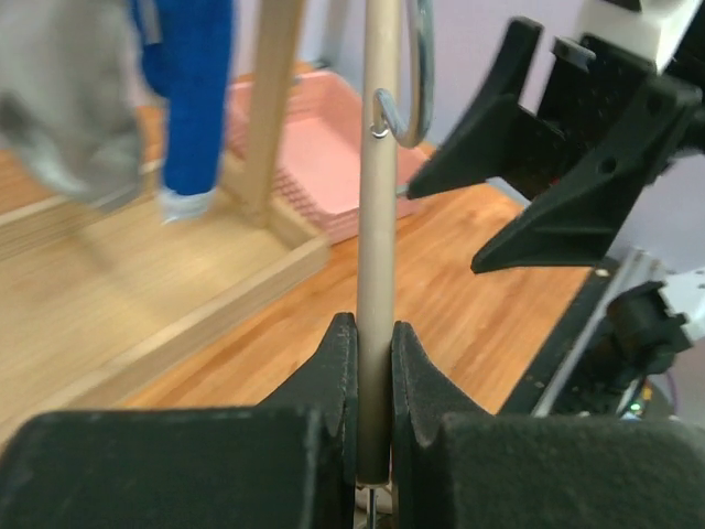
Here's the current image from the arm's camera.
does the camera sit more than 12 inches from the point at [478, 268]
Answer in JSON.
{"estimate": false}

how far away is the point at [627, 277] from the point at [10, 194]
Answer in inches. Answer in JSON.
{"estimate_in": 34.8}

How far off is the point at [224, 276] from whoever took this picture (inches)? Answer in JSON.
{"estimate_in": 22.9}

